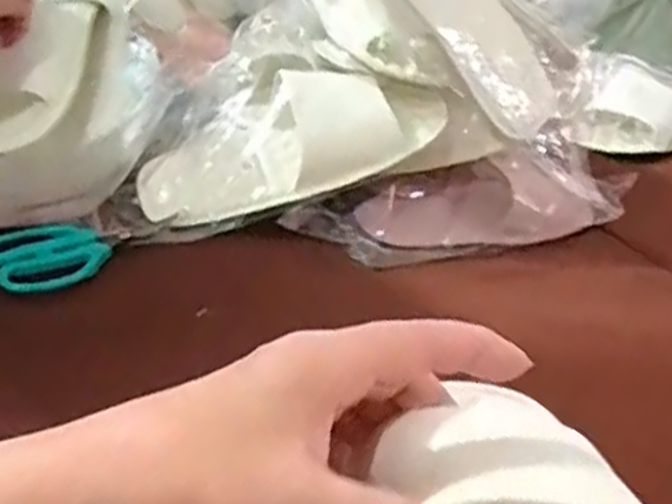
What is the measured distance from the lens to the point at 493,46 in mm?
781

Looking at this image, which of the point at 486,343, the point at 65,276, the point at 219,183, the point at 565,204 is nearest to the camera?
the point at 486,343

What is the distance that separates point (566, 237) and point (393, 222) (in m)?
0.17

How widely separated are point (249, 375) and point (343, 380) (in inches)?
1.11

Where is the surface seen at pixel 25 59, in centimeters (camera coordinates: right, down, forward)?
(-24.6, -15.2, 67.1)

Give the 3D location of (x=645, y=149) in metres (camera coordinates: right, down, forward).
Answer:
(0.351, -0.117, 0.976)

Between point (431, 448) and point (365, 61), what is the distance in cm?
50.6

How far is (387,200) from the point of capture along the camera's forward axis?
2.389ft

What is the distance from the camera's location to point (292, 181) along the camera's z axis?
2.369 feet

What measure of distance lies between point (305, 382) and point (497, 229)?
51.6 cm

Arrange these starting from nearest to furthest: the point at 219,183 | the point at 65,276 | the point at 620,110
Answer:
the point at 65,276 → the point at 219,183 → the point at 620,110

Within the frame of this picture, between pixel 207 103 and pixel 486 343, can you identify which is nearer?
pixel 486 343

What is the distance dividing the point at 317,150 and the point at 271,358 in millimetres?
466

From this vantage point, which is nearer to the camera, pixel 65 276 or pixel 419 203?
pixel 65 276

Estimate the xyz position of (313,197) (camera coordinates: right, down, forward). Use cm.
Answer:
(-1.9, -4.5, 70.8)

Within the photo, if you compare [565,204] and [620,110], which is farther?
[620,110]

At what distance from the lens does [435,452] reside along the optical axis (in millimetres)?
280

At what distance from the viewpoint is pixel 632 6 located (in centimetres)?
178.9

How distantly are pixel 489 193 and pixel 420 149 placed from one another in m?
0.08

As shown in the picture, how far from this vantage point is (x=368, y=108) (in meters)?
0.72

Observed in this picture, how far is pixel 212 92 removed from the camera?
0.78 meters

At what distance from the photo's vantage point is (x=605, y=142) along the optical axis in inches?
38.26

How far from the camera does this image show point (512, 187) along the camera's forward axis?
763 millimetres
